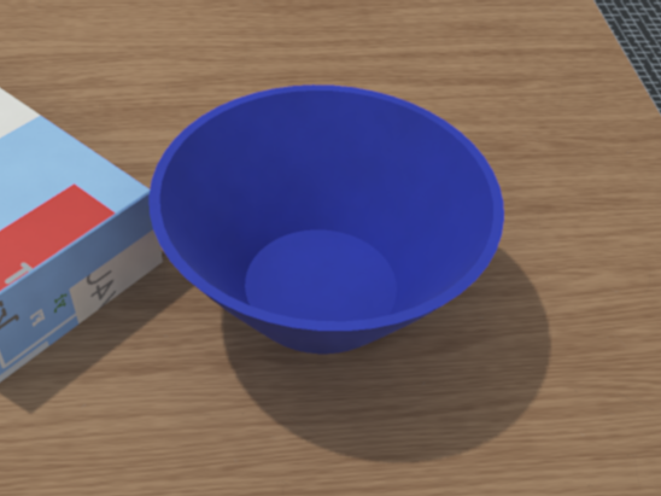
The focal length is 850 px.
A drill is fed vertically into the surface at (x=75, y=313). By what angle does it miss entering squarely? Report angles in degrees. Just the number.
90
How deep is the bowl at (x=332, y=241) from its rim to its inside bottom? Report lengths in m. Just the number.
0.062
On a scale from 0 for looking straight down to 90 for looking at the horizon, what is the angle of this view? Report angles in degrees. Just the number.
43
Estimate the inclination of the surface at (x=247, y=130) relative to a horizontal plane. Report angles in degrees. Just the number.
61
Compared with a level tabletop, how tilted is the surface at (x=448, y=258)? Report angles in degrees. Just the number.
60
